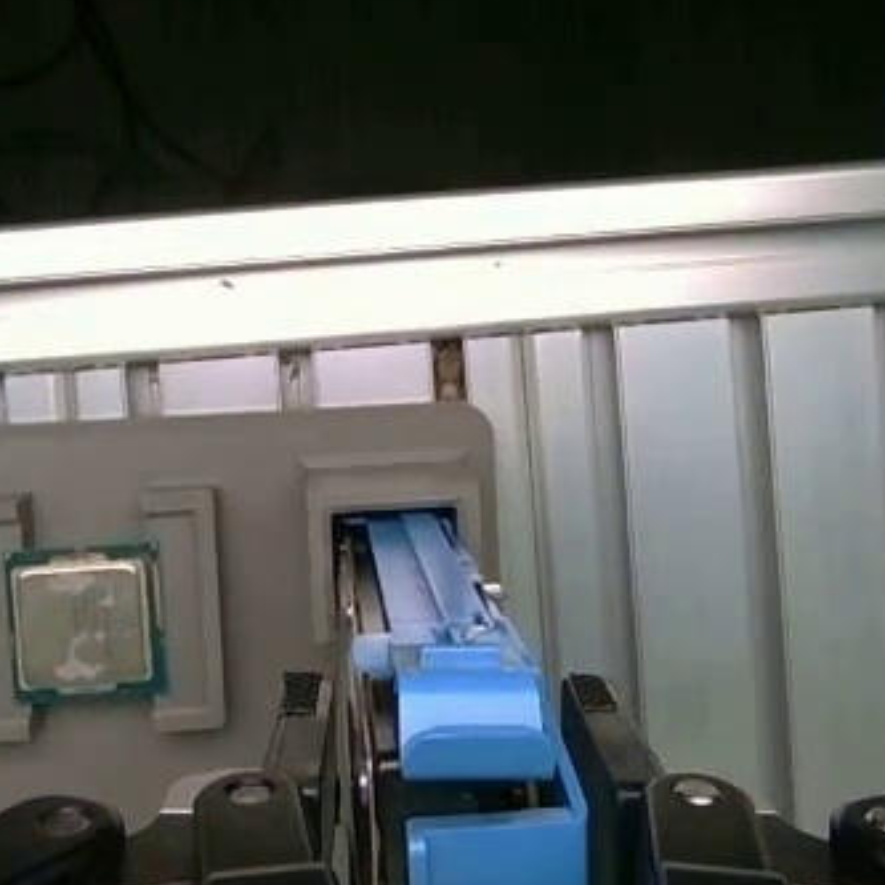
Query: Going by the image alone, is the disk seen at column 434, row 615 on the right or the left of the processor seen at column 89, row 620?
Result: Right.
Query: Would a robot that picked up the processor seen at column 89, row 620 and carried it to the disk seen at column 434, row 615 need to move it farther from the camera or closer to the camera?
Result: Closer.
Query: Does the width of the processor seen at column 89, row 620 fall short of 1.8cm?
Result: No.
